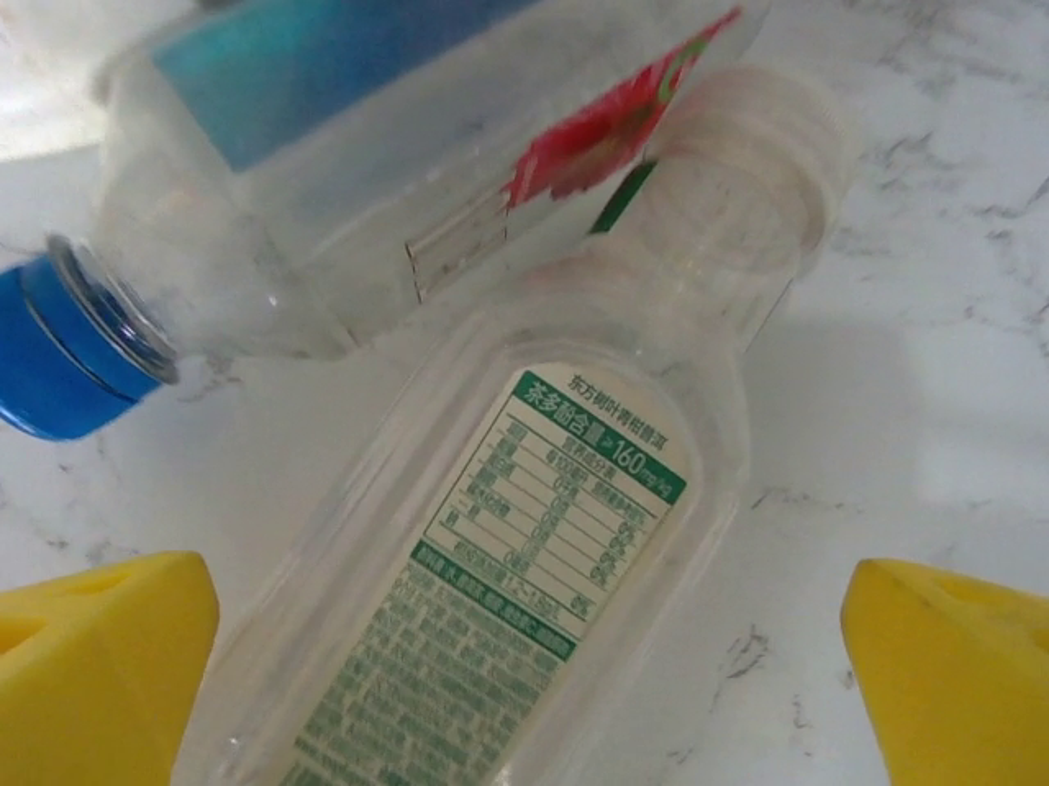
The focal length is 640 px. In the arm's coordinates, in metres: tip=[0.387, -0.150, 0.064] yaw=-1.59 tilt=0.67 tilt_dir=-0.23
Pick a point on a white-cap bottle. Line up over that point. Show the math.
White-cap bottle: pixel (558, 493)
Spot straight below the gripper: (528, 590)
Error right in the picture ≈ 0.003 m
Error up in the picture ≈ 0.014 m
Picture right, in the arm's axes = (cos(yaw), sin(yaw)) = (cos(-1.59), sin(-1.59)) = (-0.019, -1.000)
Picture up, in the arm's axes = (-sin(yaw), cos(yaw)) = (1.000, -0.019)
Move = error right × picture right + error up × picture up = 0.003 × (-0.019, -1.000) + 0.014 × (1.000, -0.019) = (0.014, -0.003) m
New position = tip + move = (0.387, -0.150) + (0.014, -0.003) = (0.401, -0.153) m
Distance to move = √(0.014² + (-0.003)²) = 0.014 m
Lined up to begin with (within 0.02 m)? 0.014 < 0.02, so yes
